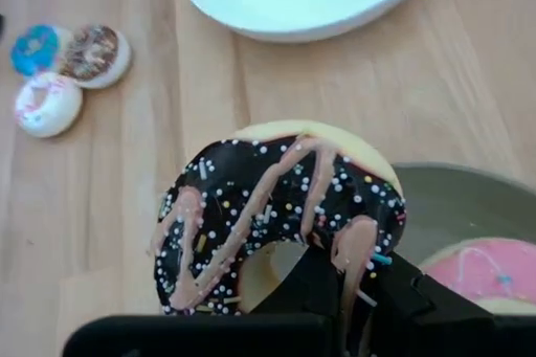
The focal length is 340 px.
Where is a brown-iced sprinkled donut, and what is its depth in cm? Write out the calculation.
Location: (292, 181)
Edges: (160, 210), (401, 232)
Size in pixels = √((401 - 160)² + (232 - 210)²) = 242 px
Physical size ≈ 6.7 cm
Depth = focal length · physical size / size in pixels = 340 · 6.7 / 242 = 9.4 cm
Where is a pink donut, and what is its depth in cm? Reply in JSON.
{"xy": [499, 270], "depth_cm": 11.4}
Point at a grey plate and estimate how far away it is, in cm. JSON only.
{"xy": [467, 204], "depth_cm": 15.4}
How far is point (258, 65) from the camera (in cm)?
21.9
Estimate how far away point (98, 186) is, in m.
0.220
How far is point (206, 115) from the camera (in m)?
0.217
